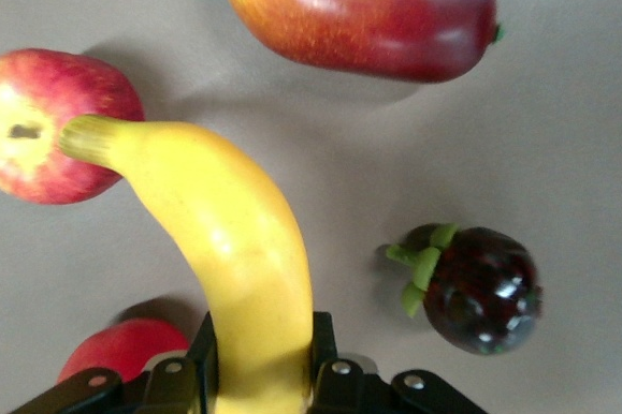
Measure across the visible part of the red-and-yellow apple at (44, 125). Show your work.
Real span ≈ 6.6 cm
Edges: (15, 195), (74, 55)
Span in pixels = √((74 − 15)² + (195 − 55)²) = 152 px
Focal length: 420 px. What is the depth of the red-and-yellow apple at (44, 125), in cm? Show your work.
Depth = focal length × real span / span in pixels = 420 × 6.6 / 152 = 18.2 cm
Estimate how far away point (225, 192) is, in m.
0.131
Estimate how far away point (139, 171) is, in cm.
13.7
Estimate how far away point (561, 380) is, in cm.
25.7
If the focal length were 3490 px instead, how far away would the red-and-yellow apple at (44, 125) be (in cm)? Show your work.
Depth = focal length × real span / span in pixels = 3490 × 6.6 / 152 = 151.5 cm
